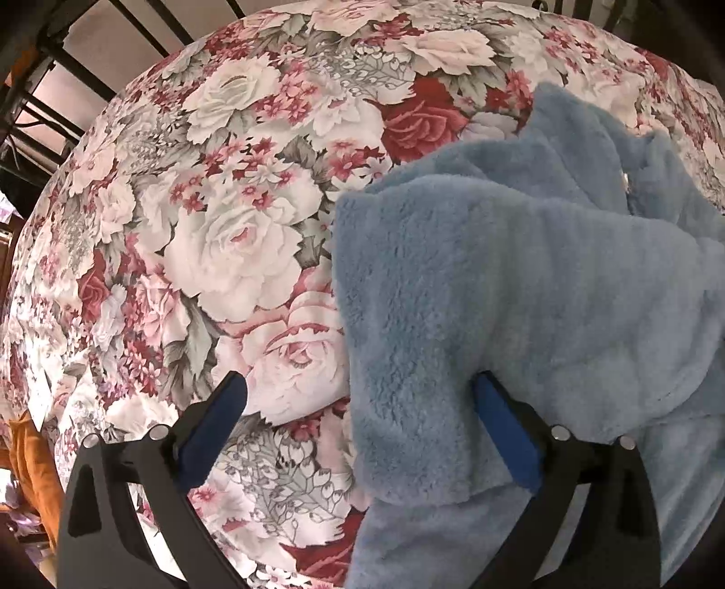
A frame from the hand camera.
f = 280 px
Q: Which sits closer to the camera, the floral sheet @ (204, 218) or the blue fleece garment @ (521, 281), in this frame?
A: the blue fleece garment
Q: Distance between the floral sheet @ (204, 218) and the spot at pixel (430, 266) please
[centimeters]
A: ~15.4 centimeters
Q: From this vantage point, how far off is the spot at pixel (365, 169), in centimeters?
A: ~15.5 centimeters
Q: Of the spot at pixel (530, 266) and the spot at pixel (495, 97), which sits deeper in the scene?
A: the spot at pixel (495, 97)
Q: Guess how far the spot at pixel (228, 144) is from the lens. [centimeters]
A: ~17.8 centimeters
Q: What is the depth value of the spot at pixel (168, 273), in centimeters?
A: ~16.5 centimeters
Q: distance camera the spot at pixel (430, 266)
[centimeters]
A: ~10.4 centimeters
